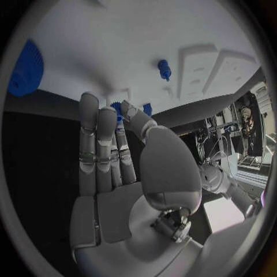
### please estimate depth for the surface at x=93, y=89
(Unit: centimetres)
9.6 centimetres

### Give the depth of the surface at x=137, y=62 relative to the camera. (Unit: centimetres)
7.5 centimetres

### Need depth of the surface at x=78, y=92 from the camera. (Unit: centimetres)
9.0 centimetres

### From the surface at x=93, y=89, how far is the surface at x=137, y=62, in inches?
2.7 inches

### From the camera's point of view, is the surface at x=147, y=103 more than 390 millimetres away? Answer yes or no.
no

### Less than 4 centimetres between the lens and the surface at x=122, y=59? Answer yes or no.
no

